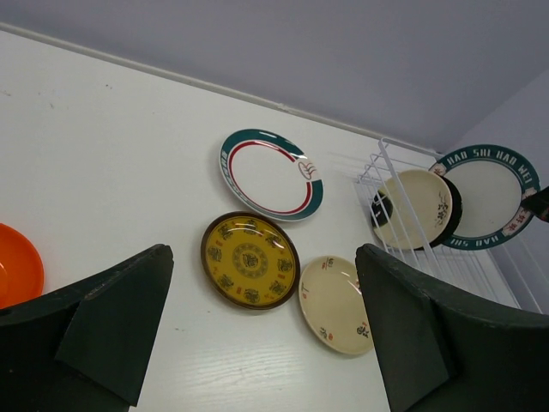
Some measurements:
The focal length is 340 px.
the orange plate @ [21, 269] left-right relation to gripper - left
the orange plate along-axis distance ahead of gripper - 86 millimeters
